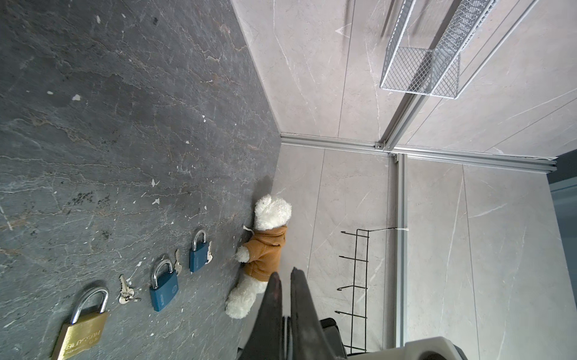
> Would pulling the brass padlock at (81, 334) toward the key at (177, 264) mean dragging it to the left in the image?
No
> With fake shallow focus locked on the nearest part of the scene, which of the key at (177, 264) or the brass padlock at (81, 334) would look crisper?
The brass padlock
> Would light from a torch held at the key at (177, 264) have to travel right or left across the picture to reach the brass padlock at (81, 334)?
Left
